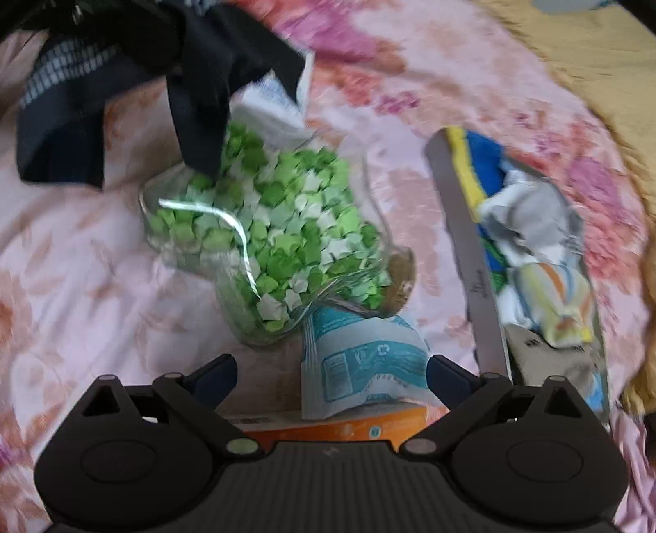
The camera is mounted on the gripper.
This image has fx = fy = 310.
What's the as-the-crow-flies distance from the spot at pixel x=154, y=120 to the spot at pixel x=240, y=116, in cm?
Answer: About 6.8 cm.
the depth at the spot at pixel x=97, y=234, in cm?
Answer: About 14.9 cm.
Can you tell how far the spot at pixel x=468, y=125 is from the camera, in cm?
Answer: About 32.3 cm.
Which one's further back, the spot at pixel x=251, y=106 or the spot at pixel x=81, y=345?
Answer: The spot at pixel x=251, y=106.
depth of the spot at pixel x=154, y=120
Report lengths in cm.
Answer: About 16.6 cm.
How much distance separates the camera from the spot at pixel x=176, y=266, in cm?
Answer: About 17.3 cm.
